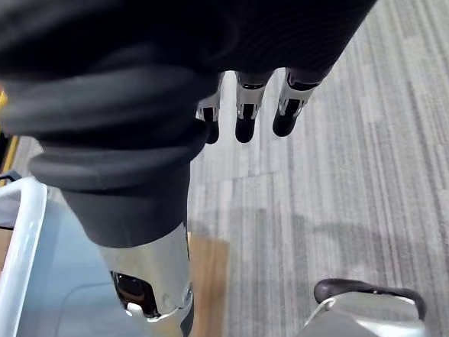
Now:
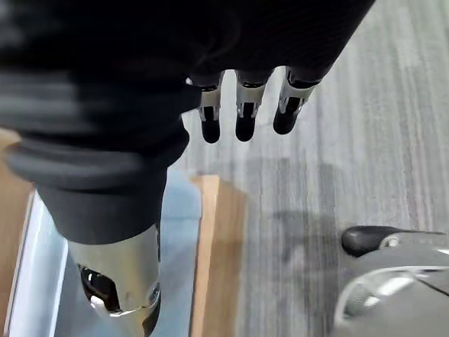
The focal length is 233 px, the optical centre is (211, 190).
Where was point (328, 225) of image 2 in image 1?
[302, 277]
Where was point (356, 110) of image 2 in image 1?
[324, 164]
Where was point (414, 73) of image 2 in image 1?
[376, 128]
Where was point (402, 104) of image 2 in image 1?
[366, 158]
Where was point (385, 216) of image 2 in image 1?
[353, 270]
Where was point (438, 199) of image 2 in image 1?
[405, 253]
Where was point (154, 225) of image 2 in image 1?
on the gripper
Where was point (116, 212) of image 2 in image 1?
on the gripper
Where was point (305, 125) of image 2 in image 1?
[279, 178]
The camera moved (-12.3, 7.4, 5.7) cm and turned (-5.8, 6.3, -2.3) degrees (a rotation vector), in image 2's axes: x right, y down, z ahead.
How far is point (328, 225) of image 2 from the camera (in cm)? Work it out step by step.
Same point in image 1: (302, 277)
Lens distortion: small
Without the rotation = (302, 277) rotated by (5.8, -6.3, 2.3) degrees = (268, 251)
Disparity in x = 268 − 328 = -60 px
Pixels from centre = 268 − 211 = 57 px
Depth = (focal length × move right − pixels from centre × move ahead) ÷ disparity = (233 × (-12.3) − 57 × 5.7) ÷ (-60) = (-2865.9 − 324.9) ÷ (-60) = -3190.8 ÷ (-60) = 53.2 cm
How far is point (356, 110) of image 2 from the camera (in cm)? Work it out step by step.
Same point in image 1: (324, 164)
Lens distortion: small
Without the rotation = (324, 164) rotated by (5.8, -6.3, 2.3) degrees = (297, 145)
Disparity in x = 297 − 356 = -59 px
Pixels from centre = 297 − 211 = 86 px
Depth = (focal length × move right − pixels from centre × move ahead) ÷ disparity = (233 × (-12.3) − 86 × 5.7) ÷ (-59) = (-2865.9 − 490.2) ÷ (-59) = -3356.1 ÷ (-59) = 56.9 cm
